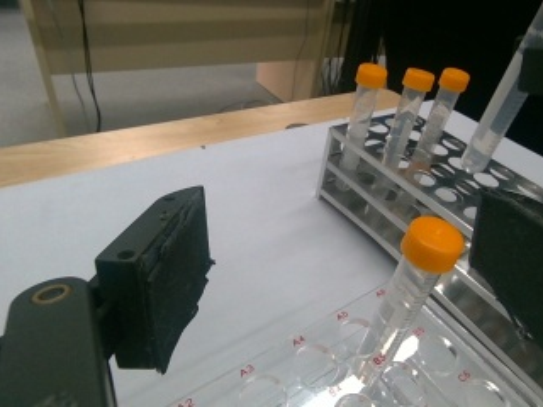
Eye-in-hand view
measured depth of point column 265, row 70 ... 226.1 cm
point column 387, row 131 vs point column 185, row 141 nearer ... point column 387, row 131
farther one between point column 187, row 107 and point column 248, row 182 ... point column 187, row 107
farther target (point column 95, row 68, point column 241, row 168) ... point column 95, row 68
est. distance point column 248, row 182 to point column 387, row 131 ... 13.6 cm
